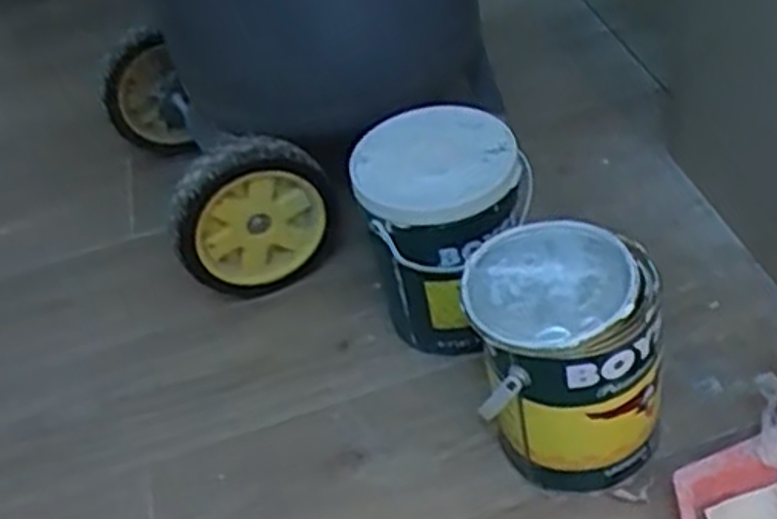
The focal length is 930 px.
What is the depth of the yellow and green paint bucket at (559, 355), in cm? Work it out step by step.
Edges: (566, 218), (566, 492)
True span ~ 25.9 cm
Span in pixels = 492 - 218 = 274 px
Distance from the camera = focal length * true span / span in pixels = 930 * 25.9 / 274 = 87.9 cm
